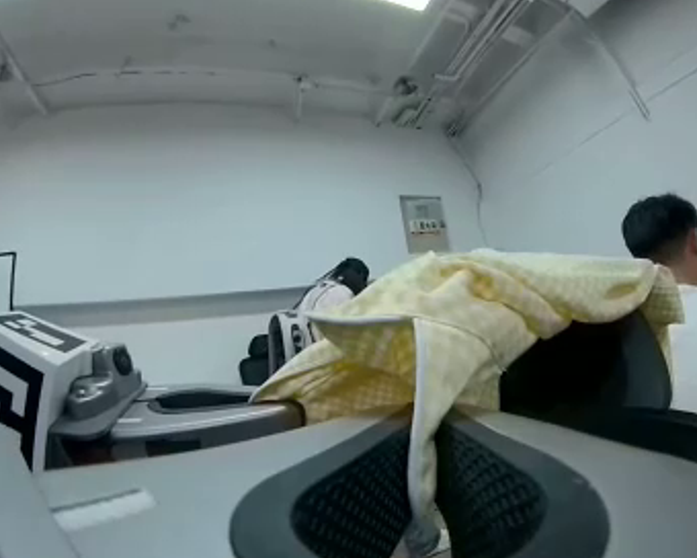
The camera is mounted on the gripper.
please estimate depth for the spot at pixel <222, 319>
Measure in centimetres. 235.7 cm
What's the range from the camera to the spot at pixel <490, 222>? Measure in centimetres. 281.0 cm
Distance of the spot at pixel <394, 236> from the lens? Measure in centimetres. 269.7 cm
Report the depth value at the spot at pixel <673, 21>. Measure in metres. 0.828 m
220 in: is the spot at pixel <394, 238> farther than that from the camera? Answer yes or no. No
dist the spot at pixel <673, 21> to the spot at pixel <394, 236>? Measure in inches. 105.2 in
